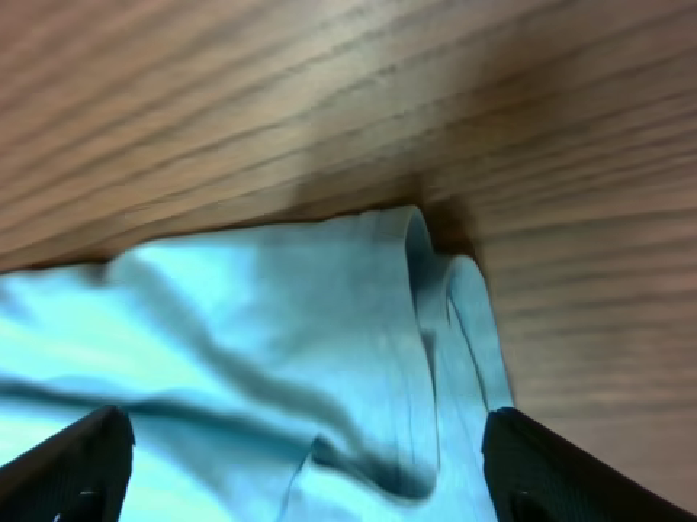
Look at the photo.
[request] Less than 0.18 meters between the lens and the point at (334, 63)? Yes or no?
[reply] Yes
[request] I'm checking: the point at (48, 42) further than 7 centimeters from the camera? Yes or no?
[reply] Yes
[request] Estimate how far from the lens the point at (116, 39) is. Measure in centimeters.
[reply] The point at (116, 39) sits about 13.6 centimeters away.
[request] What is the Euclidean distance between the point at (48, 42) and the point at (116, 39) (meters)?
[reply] Close to 0.025 meters.
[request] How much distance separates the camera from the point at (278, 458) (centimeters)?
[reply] Approximately 17.8 centimeters.
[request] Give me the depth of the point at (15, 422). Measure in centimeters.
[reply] It's about 19.5 centimeters away.
